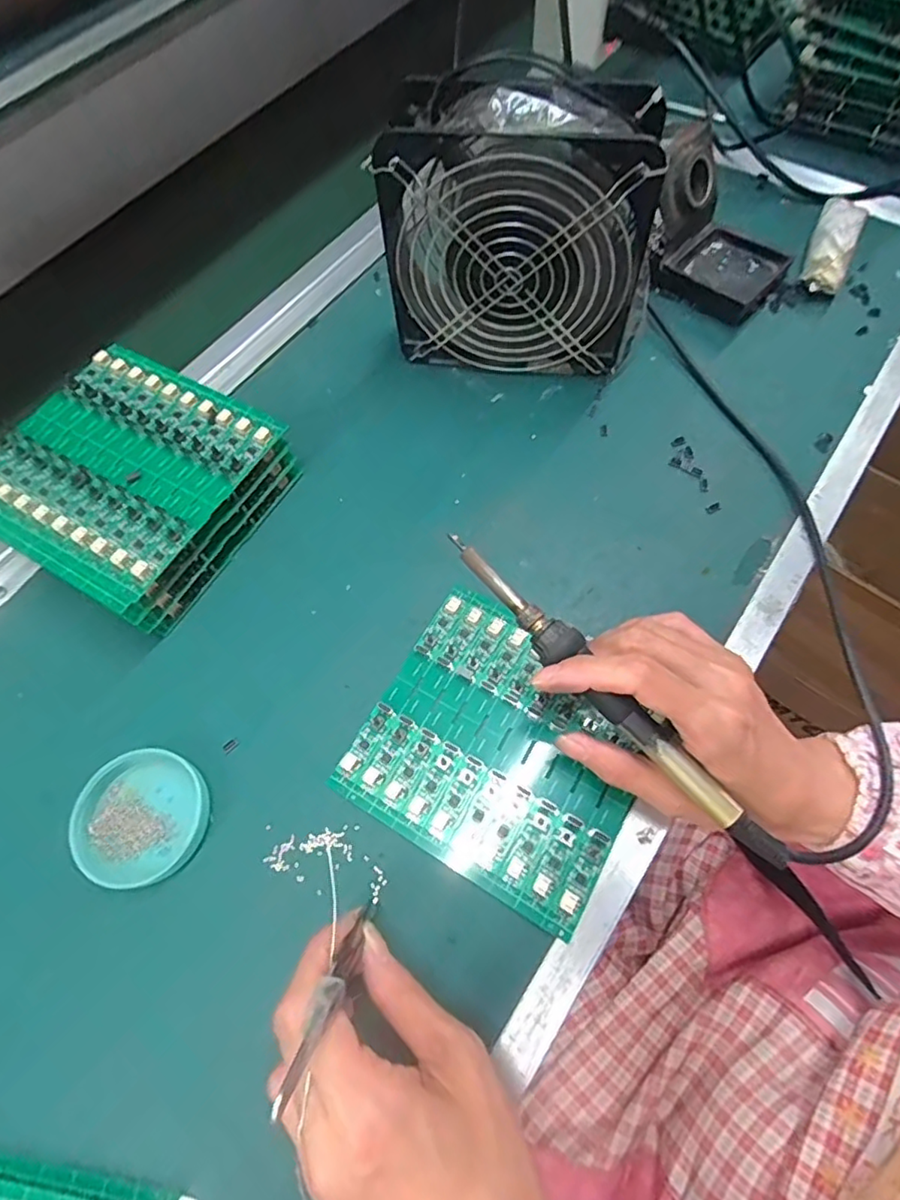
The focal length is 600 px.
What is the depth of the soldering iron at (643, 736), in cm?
27.1
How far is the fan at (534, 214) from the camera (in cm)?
36.2
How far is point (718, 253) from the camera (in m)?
0.378
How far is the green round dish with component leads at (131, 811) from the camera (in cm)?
30.4
